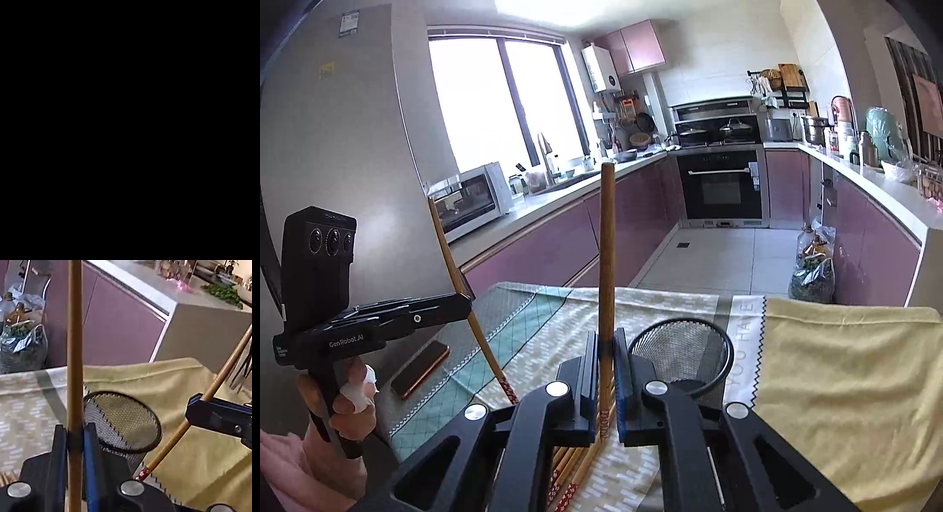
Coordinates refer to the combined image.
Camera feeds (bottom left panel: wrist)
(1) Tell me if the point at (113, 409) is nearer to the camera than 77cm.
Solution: yep
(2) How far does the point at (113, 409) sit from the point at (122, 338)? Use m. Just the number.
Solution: 0.733
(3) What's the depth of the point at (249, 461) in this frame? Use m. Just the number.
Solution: 0.462
